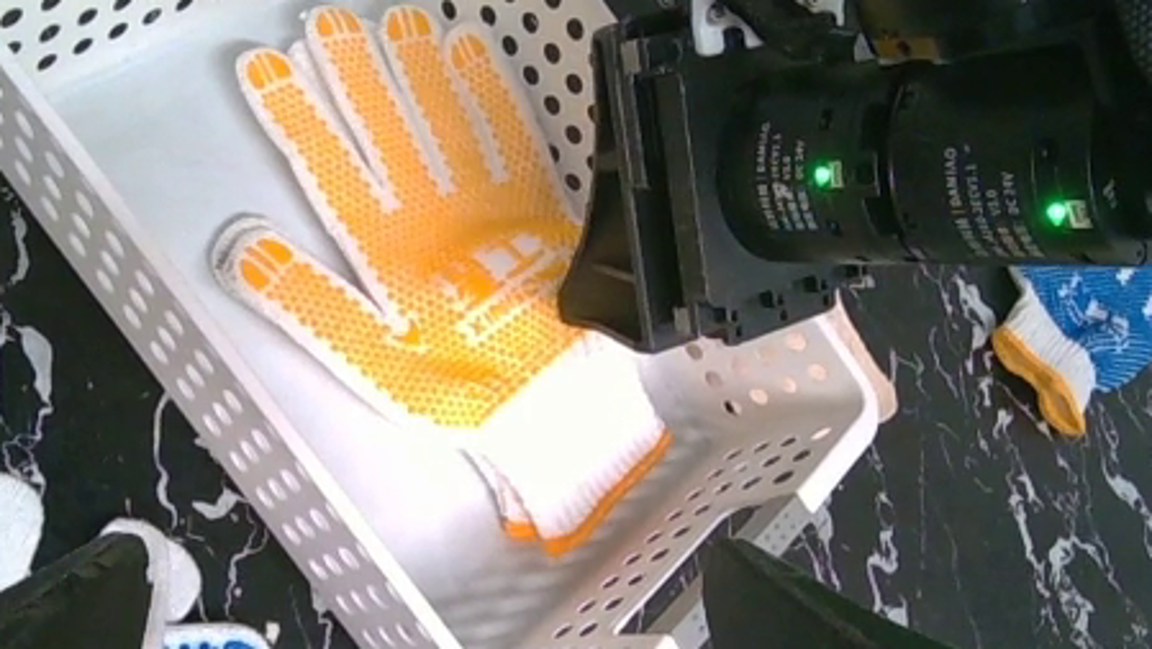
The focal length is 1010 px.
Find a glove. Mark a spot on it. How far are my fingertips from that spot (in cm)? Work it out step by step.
Where the fingertips would meet: at (424, 558), depth ≈ 14.9 cm
Glove: at (429, 180), depth ≈ 40.2 cm
Forward = object depth − fingertip depth = 40.2 − 14.9 = 25.3 cm
Right of the fingertips ≈ 0.1 cm
Down from the fingertips ≈ -11.9 cm
Total distance = √(forward² + right² + down²) = √(25.3² + 0.1² + (-11.9)²) = 28.0 cm
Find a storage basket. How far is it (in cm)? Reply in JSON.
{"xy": [116, 121], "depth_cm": 36.6}
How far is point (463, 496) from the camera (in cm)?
38.9
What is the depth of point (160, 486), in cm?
34.5
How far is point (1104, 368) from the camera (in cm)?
58.6
